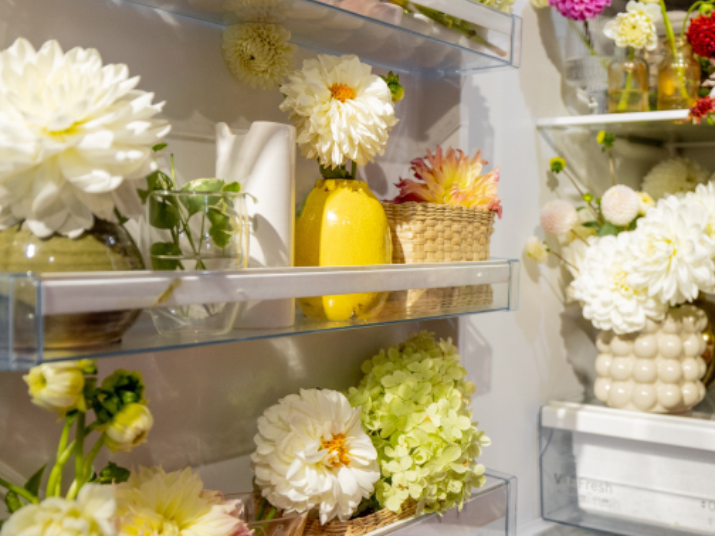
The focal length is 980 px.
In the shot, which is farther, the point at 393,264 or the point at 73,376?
the point at 393,264

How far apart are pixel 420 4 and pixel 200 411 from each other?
1.74ft

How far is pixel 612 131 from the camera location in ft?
5.64

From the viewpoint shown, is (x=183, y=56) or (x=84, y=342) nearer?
(x=84, y=342)

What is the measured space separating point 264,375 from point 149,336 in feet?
1.02

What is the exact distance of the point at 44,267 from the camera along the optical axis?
2.71 ft

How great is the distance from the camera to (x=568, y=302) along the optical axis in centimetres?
173

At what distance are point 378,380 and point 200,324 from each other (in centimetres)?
36

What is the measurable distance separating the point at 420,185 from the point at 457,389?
27 cm

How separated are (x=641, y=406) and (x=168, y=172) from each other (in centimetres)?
85

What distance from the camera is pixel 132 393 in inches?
34.7

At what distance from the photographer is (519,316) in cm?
159

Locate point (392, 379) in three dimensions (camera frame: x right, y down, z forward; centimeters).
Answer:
(5, 14, 123)

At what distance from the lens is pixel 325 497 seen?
109cm

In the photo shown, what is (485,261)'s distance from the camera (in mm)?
1269

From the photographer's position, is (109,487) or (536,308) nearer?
(109,487)

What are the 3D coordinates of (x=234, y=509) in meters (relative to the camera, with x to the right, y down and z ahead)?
(-0.12, 0.24, 0.99)

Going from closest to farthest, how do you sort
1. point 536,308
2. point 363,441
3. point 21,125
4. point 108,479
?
point 21,125 < point 108,479 < point 363,441 < point 536,308

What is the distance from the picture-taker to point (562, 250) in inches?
65.6

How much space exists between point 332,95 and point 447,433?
0.42 metres

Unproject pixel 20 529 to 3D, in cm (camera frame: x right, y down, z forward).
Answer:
(-26, 21, 82)

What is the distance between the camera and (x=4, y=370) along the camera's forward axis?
89 cm

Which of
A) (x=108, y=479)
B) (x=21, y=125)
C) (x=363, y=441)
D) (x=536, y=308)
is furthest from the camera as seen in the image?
(x=536, y=308)
